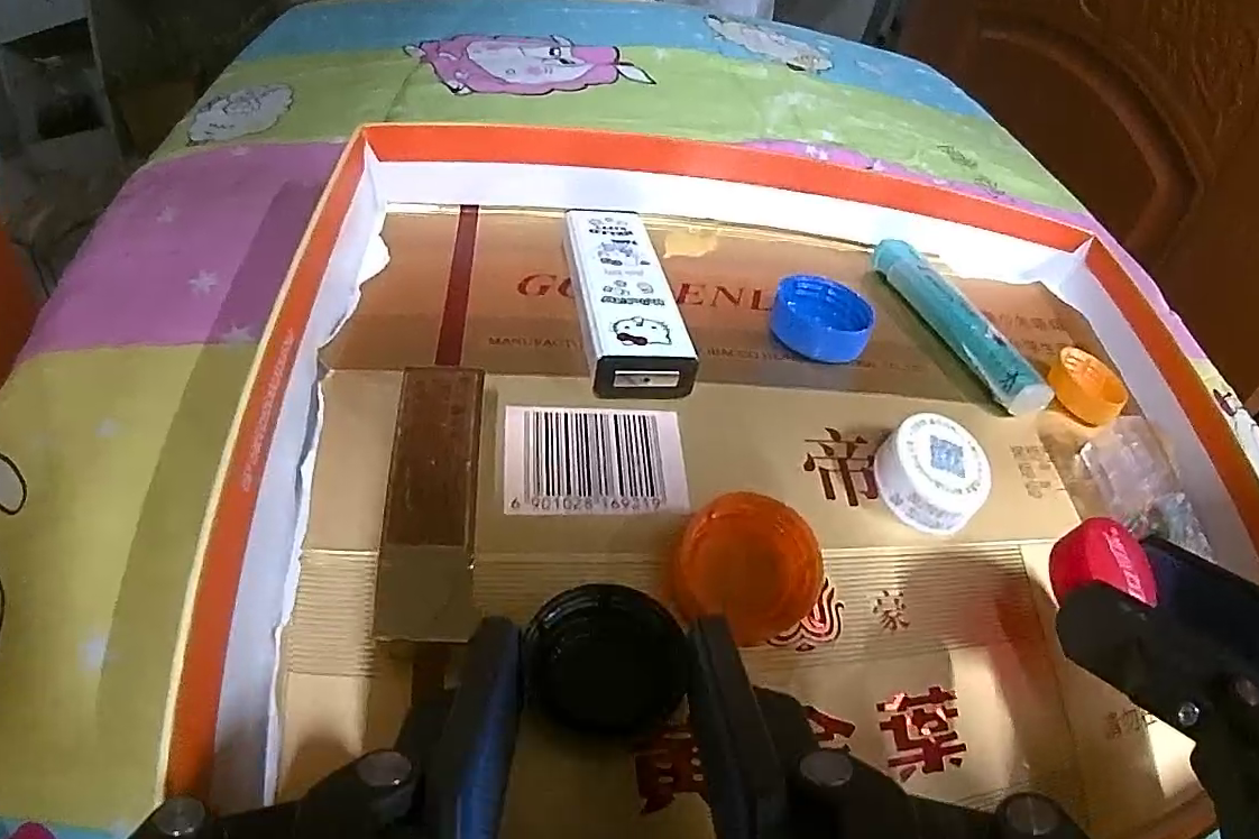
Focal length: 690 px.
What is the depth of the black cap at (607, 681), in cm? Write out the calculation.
Real size ~ 2.9 cm
Endpoints: (607, 583), (607, 739)
Size in the image = 739 - 583 = 156 px
Distance from the camera = focal length * real size / size in the image = 690 * 2.9 / 156 = 12.8 cm
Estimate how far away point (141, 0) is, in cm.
110.7
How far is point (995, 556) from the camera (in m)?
0.158
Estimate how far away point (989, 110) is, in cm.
75.6
